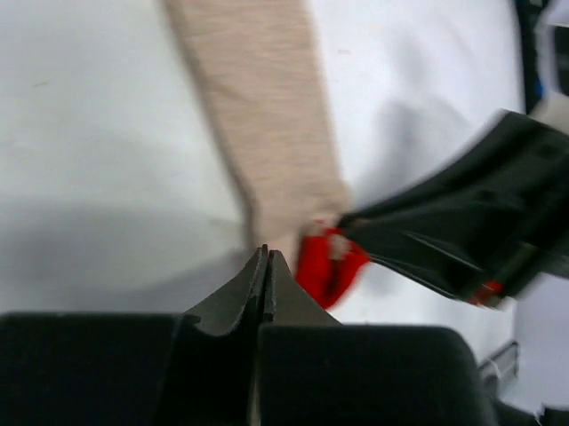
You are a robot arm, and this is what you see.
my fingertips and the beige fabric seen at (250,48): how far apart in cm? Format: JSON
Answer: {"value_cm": 10.0}
